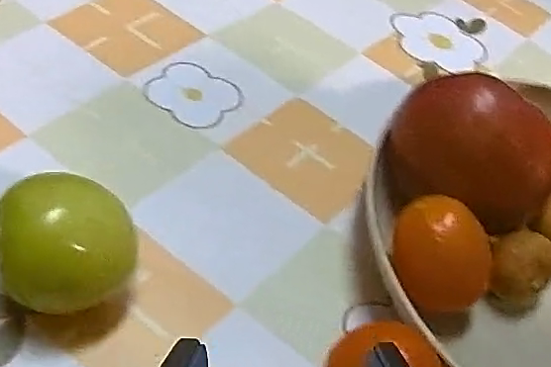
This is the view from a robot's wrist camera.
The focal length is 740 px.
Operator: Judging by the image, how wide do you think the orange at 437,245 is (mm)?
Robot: The orange at 437,245: about 36 mm.
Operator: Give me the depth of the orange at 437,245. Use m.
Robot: Maybe 0.249 m.
